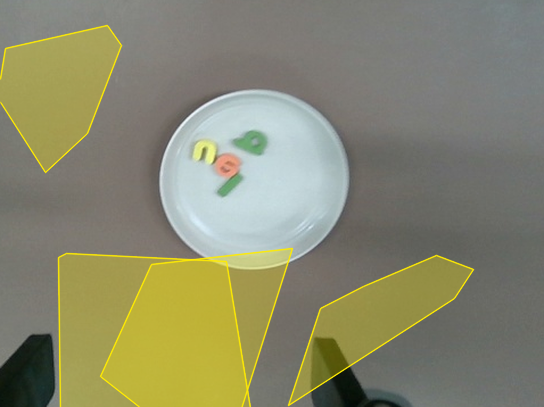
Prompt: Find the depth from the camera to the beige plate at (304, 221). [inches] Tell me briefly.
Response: Estimated at 19.4 inches.

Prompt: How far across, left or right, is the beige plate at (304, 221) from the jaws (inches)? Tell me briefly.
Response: Looks like 4.4 inches right.

